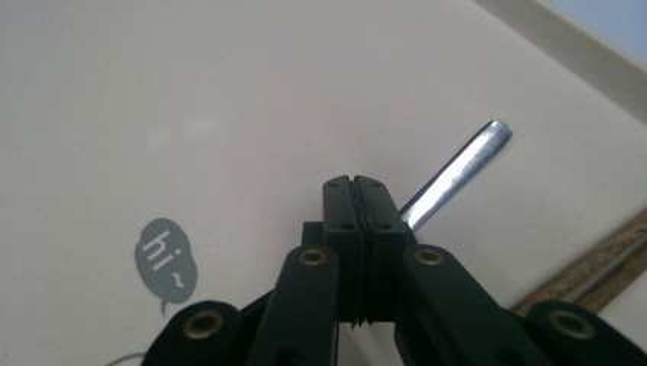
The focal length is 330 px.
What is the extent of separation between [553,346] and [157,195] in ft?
0.405

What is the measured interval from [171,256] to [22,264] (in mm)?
54

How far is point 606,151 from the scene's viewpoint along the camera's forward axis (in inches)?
4.72

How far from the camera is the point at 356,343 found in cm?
8.1

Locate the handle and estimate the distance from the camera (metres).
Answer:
(457, 171), 0.120 metres

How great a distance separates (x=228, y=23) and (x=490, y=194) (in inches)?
5.76

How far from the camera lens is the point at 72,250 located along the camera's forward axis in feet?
0.381

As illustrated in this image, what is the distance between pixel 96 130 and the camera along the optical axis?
0.462 ft

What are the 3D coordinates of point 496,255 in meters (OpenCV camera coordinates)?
(0.056, 0.023, 0.106)

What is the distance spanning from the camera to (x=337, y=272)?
0.067 metres

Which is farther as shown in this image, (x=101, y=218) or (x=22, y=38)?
(x=22, y=38)

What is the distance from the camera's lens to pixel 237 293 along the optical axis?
106mm

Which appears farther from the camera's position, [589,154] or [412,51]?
[412,51]

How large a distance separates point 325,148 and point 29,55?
0.163 m

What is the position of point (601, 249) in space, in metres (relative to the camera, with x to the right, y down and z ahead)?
(0.085, 0.020, 0.099)

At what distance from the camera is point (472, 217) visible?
11.2 centimetres

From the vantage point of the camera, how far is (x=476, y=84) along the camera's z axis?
0.453 feet

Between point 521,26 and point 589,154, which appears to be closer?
point 589,154
